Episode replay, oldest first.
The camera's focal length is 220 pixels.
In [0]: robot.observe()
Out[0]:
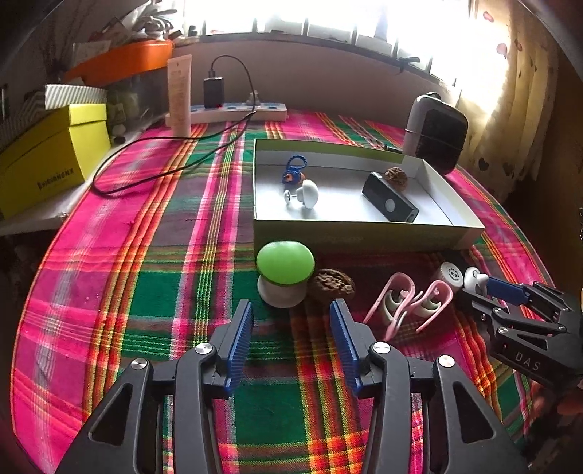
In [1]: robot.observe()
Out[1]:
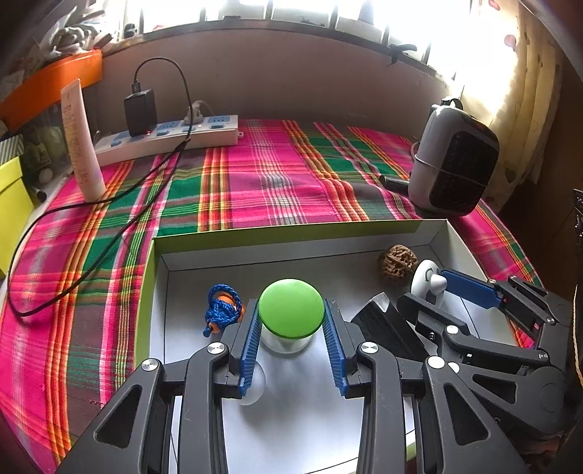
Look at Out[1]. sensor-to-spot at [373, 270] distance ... 16.7 cm
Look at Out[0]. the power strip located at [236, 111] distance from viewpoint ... 37.2 cm
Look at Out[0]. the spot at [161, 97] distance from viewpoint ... 43.5 cm
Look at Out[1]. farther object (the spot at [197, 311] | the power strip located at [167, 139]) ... the power strip located at [167, 139]
